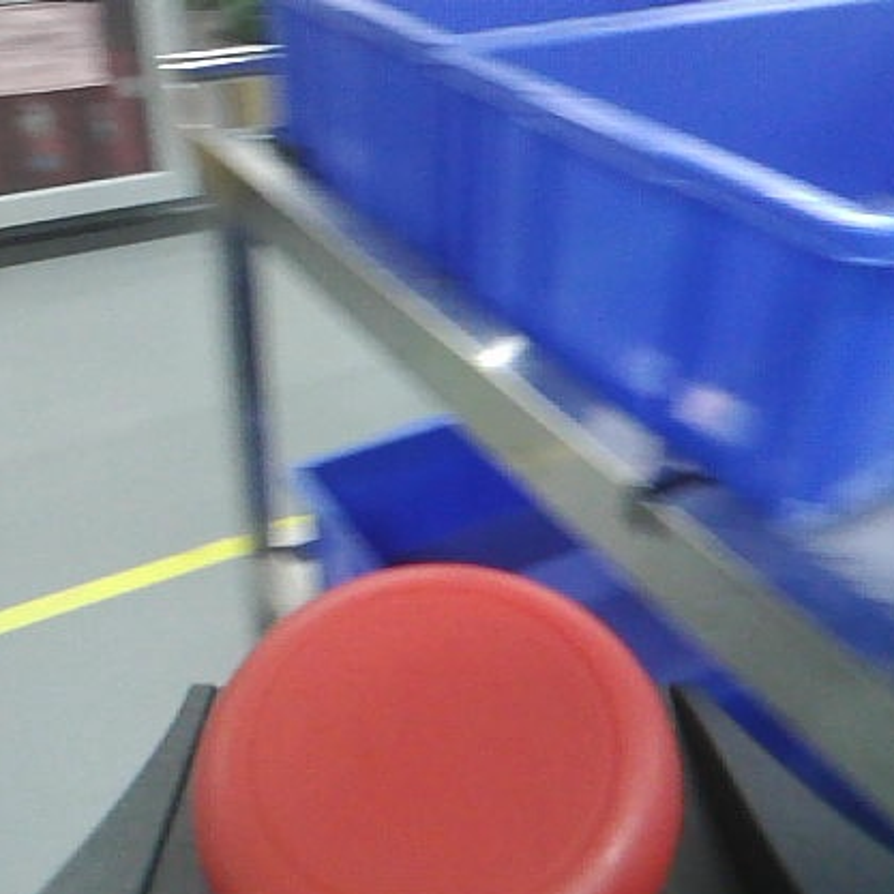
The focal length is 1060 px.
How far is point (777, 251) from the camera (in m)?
0.47
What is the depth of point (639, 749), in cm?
8.8
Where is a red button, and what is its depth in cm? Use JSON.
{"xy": [440, 790], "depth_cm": 8.6}
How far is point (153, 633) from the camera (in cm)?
174.1
